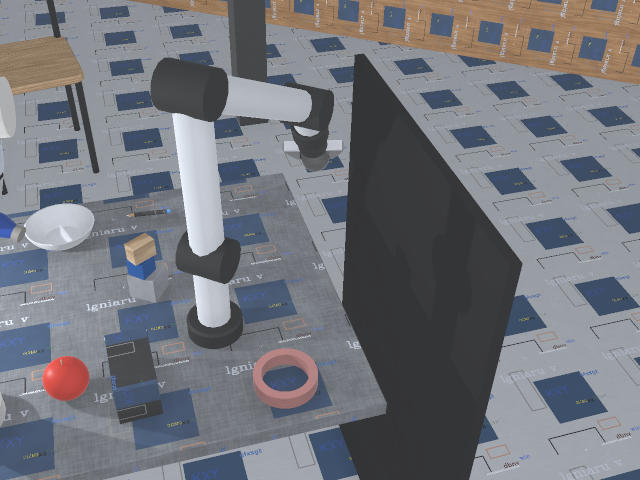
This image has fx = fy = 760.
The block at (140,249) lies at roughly 1287 millimetres from the camera.
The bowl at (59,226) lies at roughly 1503 millimetres from the camera.
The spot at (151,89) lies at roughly 986 millimetres from the camera.
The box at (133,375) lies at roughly 1126 millimetres from the camera.
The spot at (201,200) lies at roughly 1090 millimetres from the camera.
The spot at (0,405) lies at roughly 1132 millimetres from the camera.
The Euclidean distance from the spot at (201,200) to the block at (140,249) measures 248 millimetres.
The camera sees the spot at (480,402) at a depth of 1246 millimetres.
